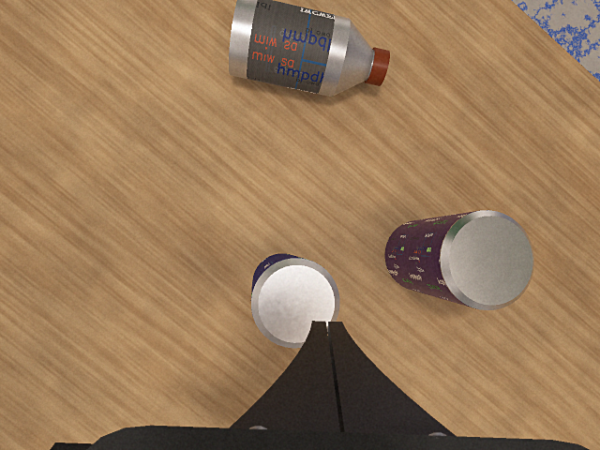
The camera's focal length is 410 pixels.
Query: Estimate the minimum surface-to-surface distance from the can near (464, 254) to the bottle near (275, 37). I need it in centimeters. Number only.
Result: 12.3
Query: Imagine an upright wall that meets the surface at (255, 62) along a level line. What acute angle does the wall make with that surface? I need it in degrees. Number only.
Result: 32
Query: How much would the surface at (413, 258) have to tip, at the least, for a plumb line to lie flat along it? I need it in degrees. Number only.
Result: 0
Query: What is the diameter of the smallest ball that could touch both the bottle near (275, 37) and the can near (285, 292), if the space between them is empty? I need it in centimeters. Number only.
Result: 14.2
